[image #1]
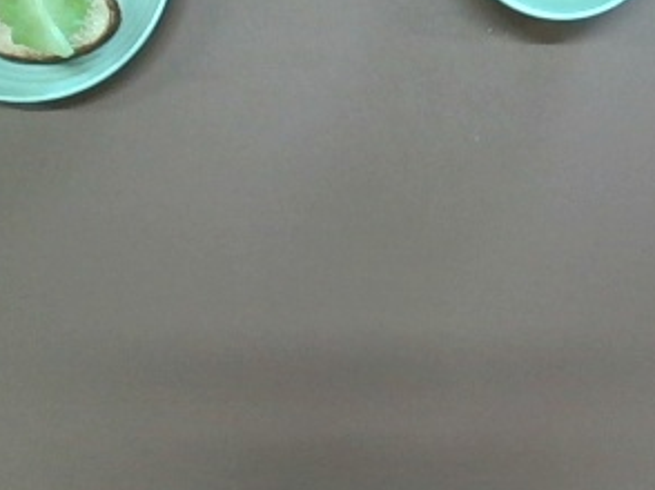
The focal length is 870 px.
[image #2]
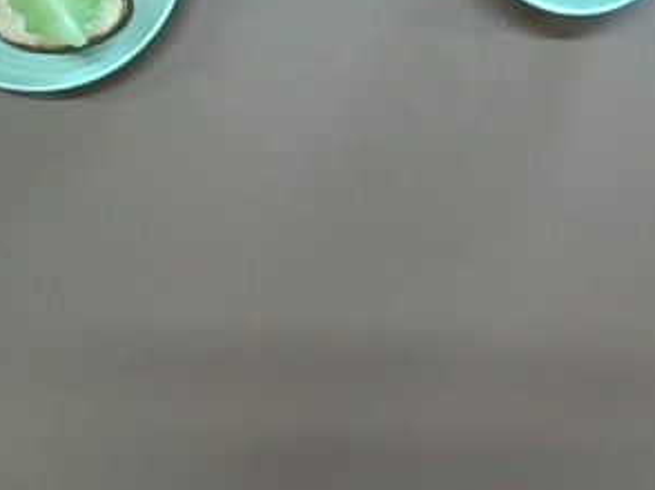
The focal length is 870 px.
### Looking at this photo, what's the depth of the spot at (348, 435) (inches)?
roughly 23.6 in

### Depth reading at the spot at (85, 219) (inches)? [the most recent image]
roughly 23.8 in

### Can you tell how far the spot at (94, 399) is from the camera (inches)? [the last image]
roughly 24.2 in

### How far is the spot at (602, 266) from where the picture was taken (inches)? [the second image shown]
roughly 22.5 in

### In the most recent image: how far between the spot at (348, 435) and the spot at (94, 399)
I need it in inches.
roughly 7.0 in

